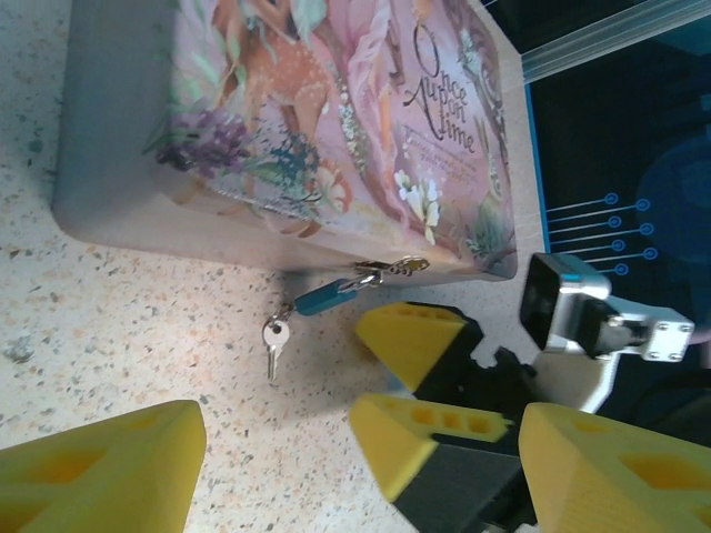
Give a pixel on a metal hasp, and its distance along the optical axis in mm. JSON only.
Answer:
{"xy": [391, 268], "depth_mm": 195}

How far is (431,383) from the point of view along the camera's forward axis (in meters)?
0.266

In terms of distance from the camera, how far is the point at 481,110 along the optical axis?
26.5 cm

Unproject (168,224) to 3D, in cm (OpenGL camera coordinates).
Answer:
(-5.9, 1.3, -13.6)

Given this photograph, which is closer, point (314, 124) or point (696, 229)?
point (314, 124)

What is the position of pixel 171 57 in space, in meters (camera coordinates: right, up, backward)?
(-0.045, 0.051, -0.105)

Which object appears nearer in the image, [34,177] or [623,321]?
[34,177]

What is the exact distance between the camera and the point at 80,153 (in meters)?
0.141

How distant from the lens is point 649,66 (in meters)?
0.644

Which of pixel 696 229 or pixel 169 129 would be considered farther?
pixel 696 229

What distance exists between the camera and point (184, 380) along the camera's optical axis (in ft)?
0.606

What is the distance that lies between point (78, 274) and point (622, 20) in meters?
0.792

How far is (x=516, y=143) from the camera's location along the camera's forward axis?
24.07 inches

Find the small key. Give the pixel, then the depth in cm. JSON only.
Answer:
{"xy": [272, 345], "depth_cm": 22.4}

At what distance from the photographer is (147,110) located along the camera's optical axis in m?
0.110

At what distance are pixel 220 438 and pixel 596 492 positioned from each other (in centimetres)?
16.7

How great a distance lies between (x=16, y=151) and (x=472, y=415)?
198 millimetres

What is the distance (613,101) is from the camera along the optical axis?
0.672 metres

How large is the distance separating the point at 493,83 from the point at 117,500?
1.001ft
